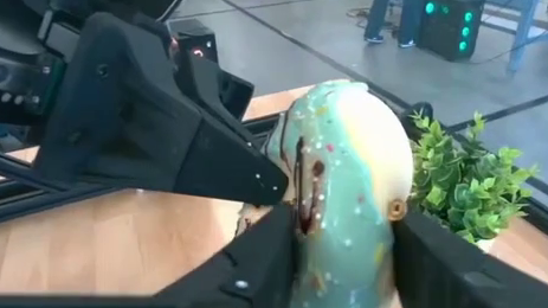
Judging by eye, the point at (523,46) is 3.37 m from the camera.
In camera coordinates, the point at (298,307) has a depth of 0.10 m.
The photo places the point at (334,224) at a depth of 0.09 m.
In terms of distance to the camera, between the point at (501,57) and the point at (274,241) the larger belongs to the point at (501,57).
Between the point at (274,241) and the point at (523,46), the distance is 4.14 m.
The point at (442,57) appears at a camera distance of 3.52 m.
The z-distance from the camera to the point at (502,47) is 3.29 m.
